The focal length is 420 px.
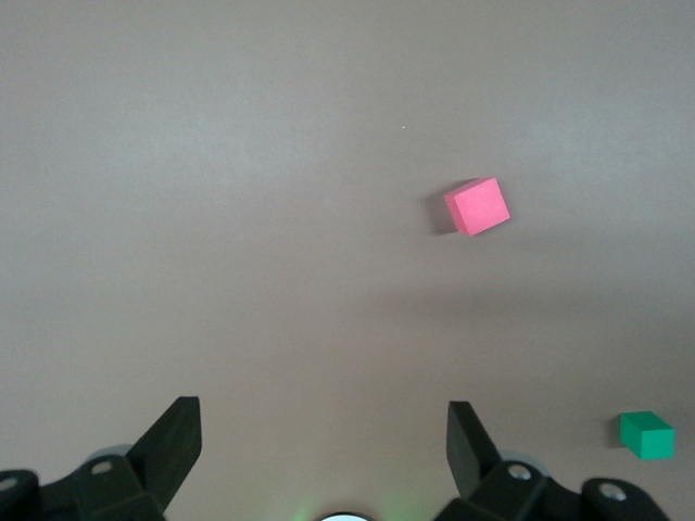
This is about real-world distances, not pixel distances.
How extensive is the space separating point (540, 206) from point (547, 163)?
62 millimetres

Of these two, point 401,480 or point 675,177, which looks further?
point 401,480

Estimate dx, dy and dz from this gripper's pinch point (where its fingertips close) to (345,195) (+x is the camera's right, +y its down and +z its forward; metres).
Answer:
(0.003, -0.163, 0.447)

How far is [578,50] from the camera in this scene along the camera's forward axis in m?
0.573

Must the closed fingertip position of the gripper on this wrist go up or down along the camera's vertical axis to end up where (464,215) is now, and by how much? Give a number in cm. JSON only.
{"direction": "up", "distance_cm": 12.8}

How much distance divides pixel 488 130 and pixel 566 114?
0.112 meters

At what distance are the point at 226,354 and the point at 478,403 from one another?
410mm

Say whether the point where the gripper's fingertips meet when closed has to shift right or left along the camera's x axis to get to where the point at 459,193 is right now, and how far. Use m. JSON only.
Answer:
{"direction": "right", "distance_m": 0.154}

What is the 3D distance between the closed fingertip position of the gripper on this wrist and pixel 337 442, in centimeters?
57.3

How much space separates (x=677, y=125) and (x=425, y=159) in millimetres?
360

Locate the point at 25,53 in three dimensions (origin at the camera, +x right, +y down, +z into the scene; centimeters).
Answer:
(-44.6, -29.0, 57.4)

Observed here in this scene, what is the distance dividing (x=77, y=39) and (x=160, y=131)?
0.521 ft

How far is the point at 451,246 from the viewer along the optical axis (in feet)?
2.055

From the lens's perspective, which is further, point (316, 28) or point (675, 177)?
point (675, 177)

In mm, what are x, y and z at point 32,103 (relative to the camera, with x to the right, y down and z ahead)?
(-448, -227, 586)

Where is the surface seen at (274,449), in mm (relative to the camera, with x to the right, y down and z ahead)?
(-127, 306, 693)

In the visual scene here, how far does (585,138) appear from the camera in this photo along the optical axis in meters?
0.595

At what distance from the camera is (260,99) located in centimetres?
58.5

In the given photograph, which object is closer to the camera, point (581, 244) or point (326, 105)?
point (326, 105)

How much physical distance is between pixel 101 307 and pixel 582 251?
29.04 inches

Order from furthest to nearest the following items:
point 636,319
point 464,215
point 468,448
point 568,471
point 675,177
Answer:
point 568,471 > point 636,319 > point 675,177 > point 464,215 > point 468,448

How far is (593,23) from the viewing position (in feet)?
1.856

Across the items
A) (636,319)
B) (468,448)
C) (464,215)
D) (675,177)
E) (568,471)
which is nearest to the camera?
(468,448)

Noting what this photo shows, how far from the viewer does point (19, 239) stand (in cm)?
62.4

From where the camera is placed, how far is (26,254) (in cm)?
62.8

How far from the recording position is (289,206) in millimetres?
615

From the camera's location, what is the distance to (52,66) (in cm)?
57.7
